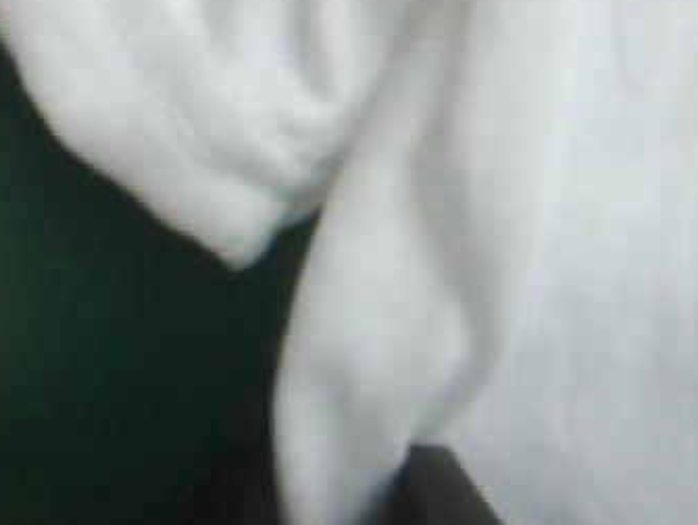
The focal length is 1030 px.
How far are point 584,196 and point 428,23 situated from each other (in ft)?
0.091

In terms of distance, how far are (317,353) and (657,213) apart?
4.4 cm

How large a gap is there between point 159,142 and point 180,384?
0.028 m

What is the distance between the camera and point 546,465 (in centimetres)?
12.5

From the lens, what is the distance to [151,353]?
11.7 cm

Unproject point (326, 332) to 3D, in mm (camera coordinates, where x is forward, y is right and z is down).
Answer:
(116, -3, 8)

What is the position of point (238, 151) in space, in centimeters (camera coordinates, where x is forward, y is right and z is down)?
(10.9, -1.2, -1.2)

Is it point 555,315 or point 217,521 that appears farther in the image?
point 555,315

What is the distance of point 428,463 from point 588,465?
0.025 m

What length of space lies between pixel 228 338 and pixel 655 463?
54mm

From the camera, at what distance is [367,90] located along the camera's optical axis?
11.5cm

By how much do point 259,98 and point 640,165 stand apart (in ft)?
0.153

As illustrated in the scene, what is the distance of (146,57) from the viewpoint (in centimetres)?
10.7

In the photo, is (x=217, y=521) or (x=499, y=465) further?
(x=499, y=465)

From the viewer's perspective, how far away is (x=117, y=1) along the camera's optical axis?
0.351 ft

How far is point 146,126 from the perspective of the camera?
0.108m

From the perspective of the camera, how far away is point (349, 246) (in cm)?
11.6

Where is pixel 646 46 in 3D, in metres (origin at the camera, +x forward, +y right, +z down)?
(0.121, 0.035, -0.025)

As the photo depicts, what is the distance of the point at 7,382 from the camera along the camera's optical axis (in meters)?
0.117

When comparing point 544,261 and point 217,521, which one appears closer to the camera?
point 217,521

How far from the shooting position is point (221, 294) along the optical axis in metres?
0.116
